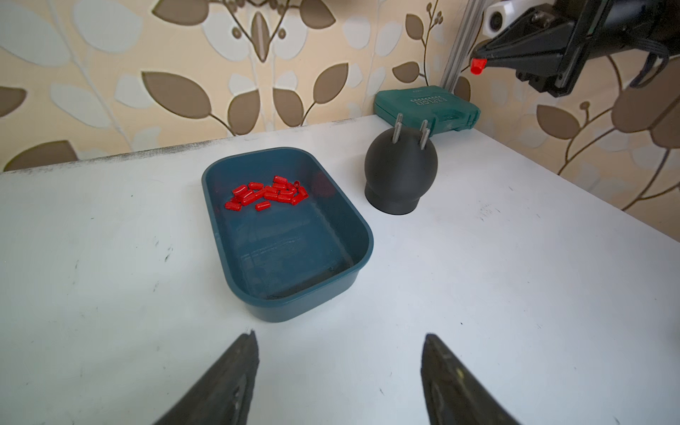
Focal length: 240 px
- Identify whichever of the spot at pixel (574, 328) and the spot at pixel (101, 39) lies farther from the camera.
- The spot at pixel (101, 39)
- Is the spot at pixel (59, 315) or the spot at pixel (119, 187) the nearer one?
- The spot at pixel (59, 315)
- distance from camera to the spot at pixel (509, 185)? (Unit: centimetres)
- 50.7 centimetres
